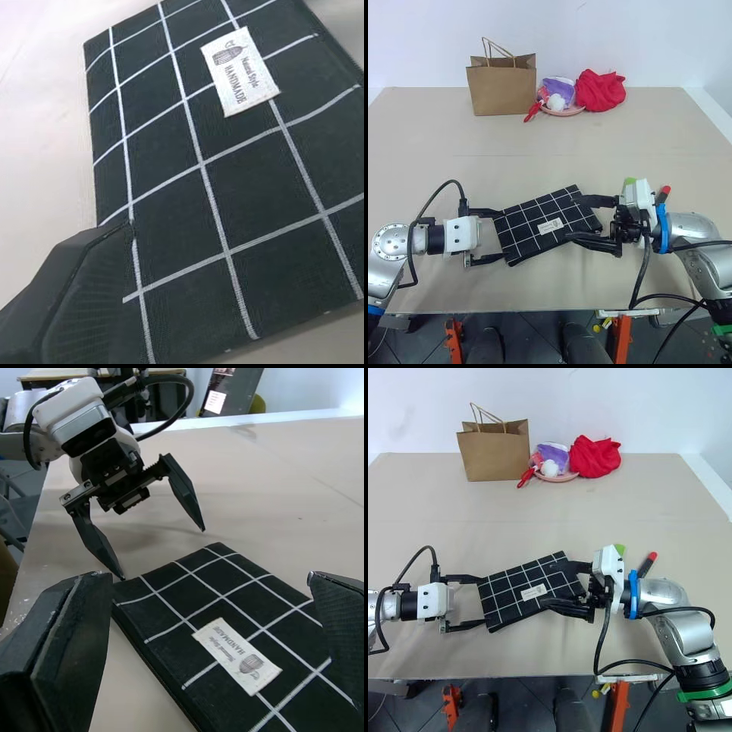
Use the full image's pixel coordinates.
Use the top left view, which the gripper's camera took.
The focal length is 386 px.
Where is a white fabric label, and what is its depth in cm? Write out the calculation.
Position in the image: (240, 72)
Edge pixels: (214, 82), (263, 60)
Size in the image = √((263 − 214)² + (82 − 60)²) = 54 px
Physical size ≈ 2.3 cm
Depth = focal length × physical size / size in the image = 386 × 2.3 / 54 = 16.4 cm
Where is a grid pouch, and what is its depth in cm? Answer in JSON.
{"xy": [242, 192], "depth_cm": 13.4}
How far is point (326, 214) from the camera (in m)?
0.116
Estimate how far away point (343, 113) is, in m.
0.131
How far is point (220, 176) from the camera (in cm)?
14.2
